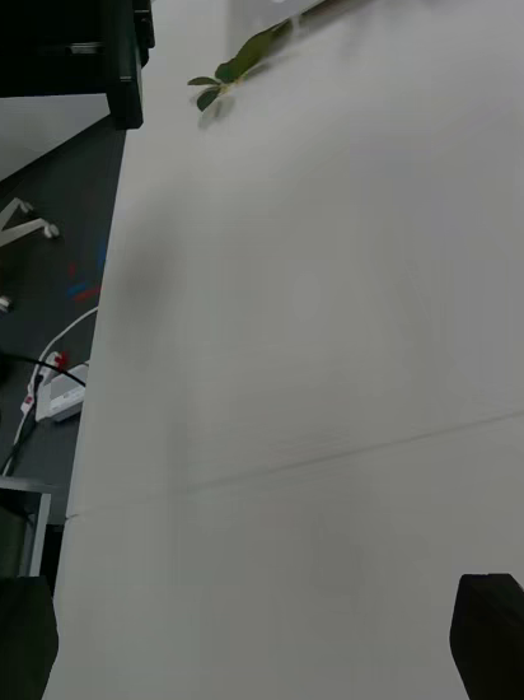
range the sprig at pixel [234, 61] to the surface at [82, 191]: 193.5 centimeters
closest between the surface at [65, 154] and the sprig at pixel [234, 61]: The sprig at pixel [234, 61]
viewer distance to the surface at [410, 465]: 27.4 centimeters
